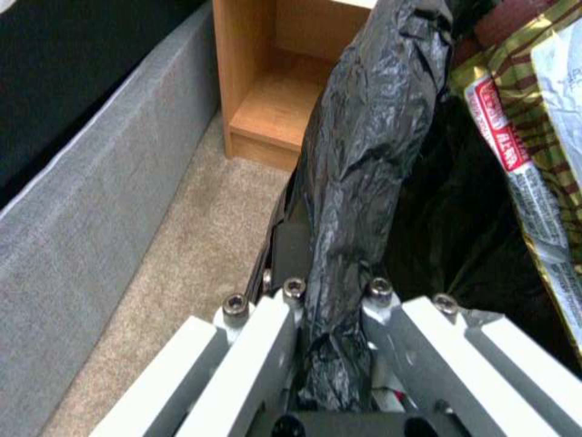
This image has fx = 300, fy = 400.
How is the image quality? Slightly soft, adequately lit
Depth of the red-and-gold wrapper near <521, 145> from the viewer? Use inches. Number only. 4.6
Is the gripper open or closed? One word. Closed
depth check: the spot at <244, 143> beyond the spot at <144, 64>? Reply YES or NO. YES
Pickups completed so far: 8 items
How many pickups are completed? 8 items
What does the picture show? A robot gripper holds a crumpled black plastic bag above a carpeted floor, near a wooden shelf unit and a shiny printed wrapper.
